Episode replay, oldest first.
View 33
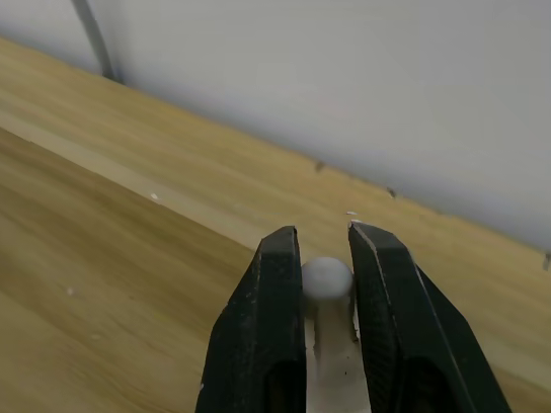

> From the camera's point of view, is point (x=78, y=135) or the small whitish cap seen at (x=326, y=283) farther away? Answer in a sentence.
Of the small whitish cap seen at (x=326, y=283) and point (x=78, y=135), the camera is farther from point (x=78, y=135).
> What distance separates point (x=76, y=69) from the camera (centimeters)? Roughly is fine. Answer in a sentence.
The camera depth at point (x=76, y=69) is 22 centimetres.
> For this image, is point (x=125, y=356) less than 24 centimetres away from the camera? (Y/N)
Y.
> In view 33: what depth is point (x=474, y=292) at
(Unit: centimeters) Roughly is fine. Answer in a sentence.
The range from the camera to point (x=474, y=292) is 15 centimetres.
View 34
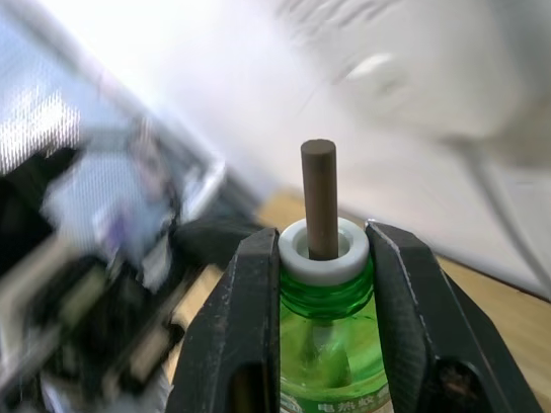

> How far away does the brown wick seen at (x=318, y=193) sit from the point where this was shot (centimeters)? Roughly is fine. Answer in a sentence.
The brown wick seen at (x=318, y=193) sits 8 centimetres from the camera.
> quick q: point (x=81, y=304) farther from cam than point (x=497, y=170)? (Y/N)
N.
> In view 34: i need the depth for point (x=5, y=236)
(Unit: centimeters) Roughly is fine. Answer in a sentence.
Point (x=5, y=236) appears at a camera distance of 15 centimetres.
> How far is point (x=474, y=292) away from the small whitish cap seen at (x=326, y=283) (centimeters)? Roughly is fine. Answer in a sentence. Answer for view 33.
The Euclidean distance from point (x=474, y=292) to the small whitish cap seen at (x=326, y=283) measures 9 centimetres.
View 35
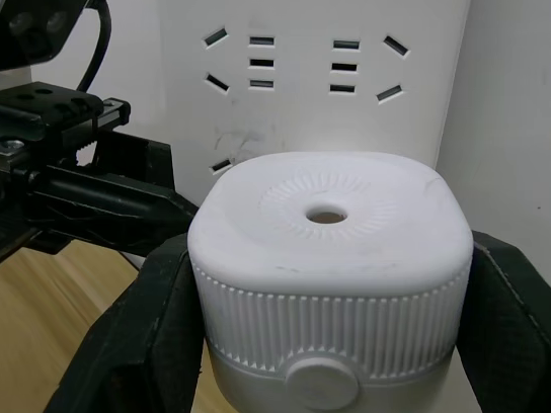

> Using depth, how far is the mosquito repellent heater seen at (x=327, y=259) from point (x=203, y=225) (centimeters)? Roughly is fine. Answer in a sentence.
Going straight from the mosquito repellent heater seen at (x=327, y=259) to point (x=203, y=225) covers 3 centimetres.
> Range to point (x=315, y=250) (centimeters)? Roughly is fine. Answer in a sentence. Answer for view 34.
The image puts point (x=315, y=250) at a depth of 9 centimetres.
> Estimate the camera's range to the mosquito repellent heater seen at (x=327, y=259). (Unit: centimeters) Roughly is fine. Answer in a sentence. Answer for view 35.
Measured from the camera, the mosquito repellent heater seen at (x=327, y=259) is 7 centimetres away.
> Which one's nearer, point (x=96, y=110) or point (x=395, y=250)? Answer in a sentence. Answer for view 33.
Between point (x=96, y=110) and point (x=395, y=250), the one closer to the camera is point (x=395, y=250).
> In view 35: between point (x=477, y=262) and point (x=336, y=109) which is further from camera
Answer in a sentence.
Of the two, point (x=477, y=262) and point (x=336, y=109), the farther is point (x=336, y=109).
